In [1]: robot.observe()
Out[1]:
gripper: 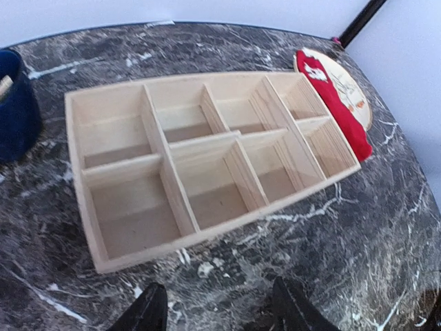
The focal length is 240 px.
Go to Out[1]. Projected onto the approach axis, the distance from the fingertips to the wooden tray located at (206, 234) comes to 2.9 inches.
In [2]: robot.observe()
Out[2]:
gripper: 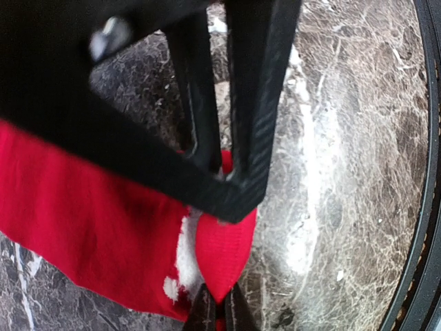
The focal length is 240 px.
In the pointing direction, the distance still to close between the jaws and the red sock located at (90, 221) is 0.8 inches.
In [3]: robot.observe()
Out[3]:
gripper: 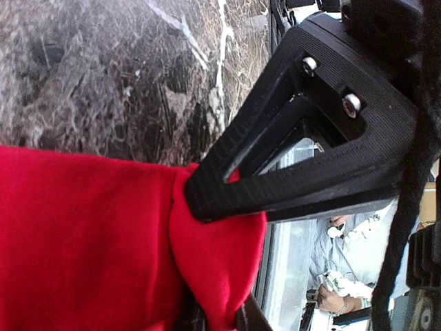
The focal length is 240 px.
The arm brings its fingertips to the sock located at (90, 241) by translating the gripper 1.4 inches left, 1.7 inches up and 0.8 inches back.
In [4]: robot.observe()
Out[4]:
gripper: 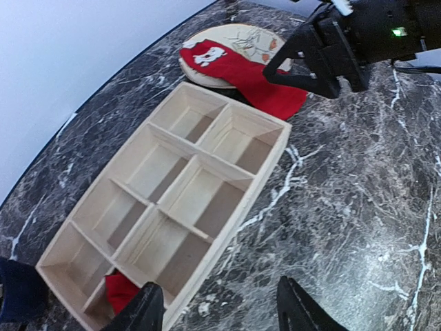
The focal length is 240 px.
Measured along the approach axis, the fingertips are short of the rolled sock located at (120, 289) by 2.9 inches.
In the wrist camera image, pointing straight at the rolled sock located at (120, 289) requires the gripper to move down.
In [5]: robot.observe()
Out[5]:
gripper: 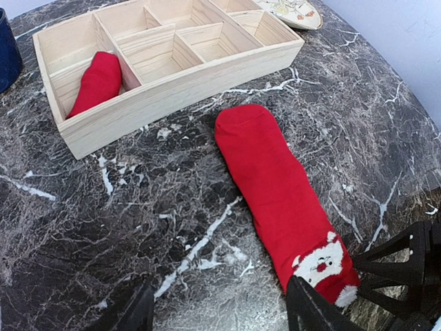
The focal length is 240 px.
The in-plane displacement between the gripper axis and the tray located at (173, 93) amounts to 1.6 inches left and 2.4 inches up.
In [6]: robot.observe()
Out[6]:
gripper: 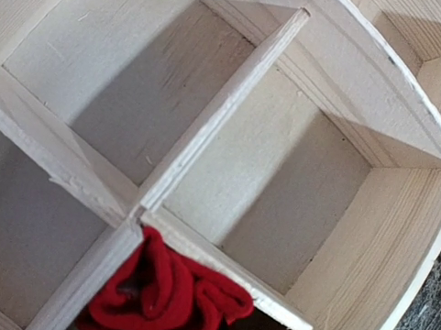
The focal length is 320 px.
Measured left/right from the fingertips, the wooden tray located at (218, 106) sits 0.3 inches right.
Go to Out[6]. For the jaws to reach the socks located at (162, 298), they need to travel 0.3 inches left, 1.1 inches up and 0.5 inches back.
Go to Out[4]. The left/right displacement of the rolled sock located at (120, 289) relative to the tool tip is 3.8 inches left.
